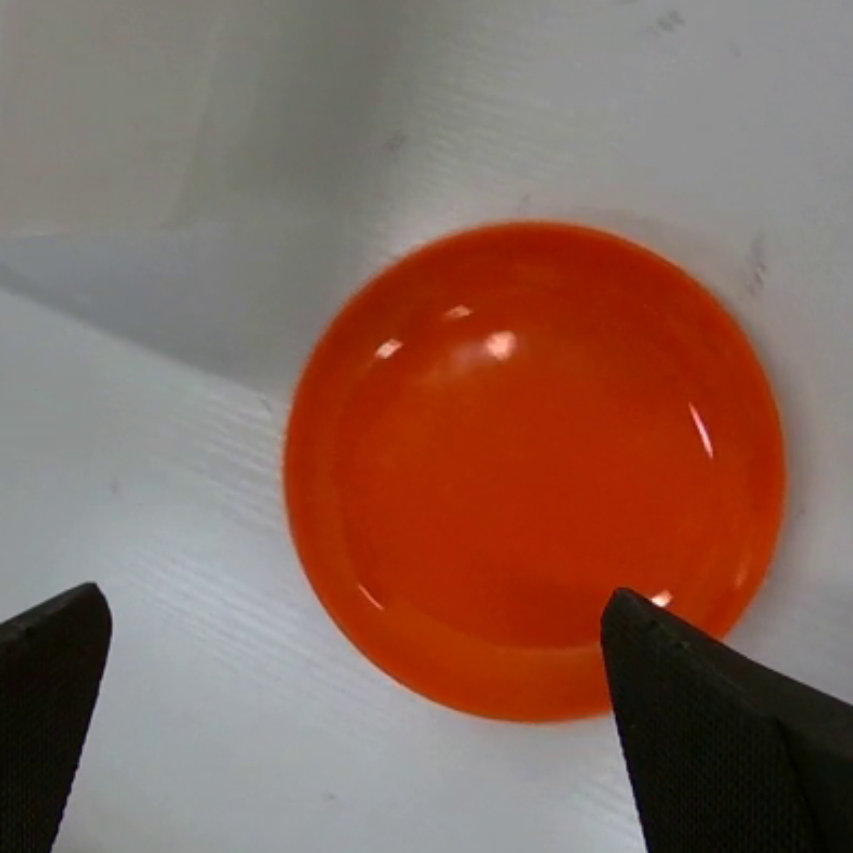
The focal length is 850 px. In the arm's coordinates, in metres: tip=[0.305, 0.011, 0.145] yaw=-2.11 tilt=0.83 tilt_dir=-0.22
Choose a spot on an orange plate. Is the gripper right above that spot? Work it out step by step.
Orange plate: pixel (536, 422)
Where the gripper would land: (499, 521)
Gap right in the picture ~ 0.012 m
Gap up in the picture ~ 0.031 m
Picture right, in the arm's axes = (cos(yaw), sin(yaw)) = (cos(-2.11), sin(-2.11)) = (-0.513, -0.858)
Picture up, in the arm's axes = (-sin(yaw), cos(yaw)) = (0.858, -0.513)
Move = gap right * picture right + gap up * picture up = 0.012 * (-0.513, -0.858) + 0.031 * (0.858, -0.513) = (0.020, -0.026) m
Goal = tip + move = (0.305, 0.011) + (0.020, -0.026) = (0.325, -0.015) m
Length of the move = sqrt(0.020**2 + (-0.026)**2) = 0.033 m
Lined up (within 0.02 m)? 0.033 >= 0.02, so no
